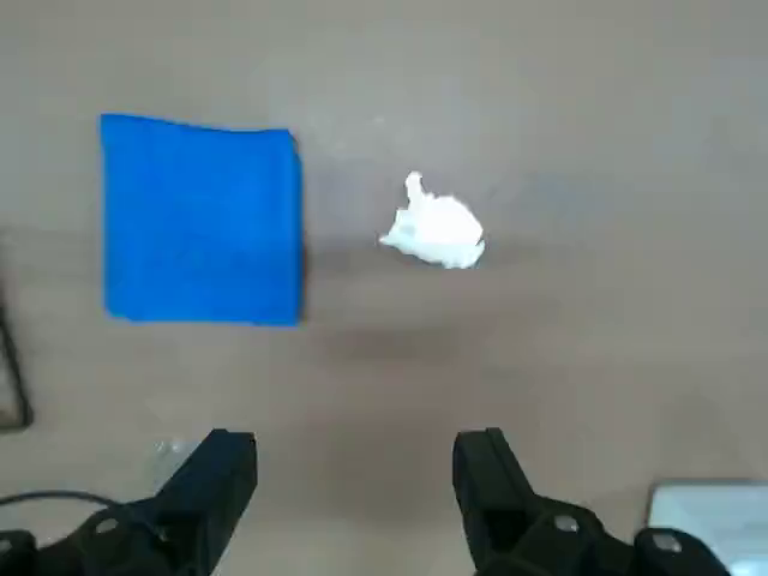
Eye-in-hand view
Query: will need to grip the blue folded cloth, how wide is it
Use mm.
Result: 177mm
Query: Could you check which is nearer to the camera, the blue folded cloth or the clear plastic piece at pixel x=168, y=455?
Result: the blue folded cloth
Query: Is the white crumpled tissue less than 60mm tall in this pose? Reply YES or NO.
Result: YES
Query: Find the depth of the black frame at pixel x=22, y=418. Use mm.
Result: 488mm
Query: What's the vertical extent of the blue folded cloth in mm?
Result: 33mm
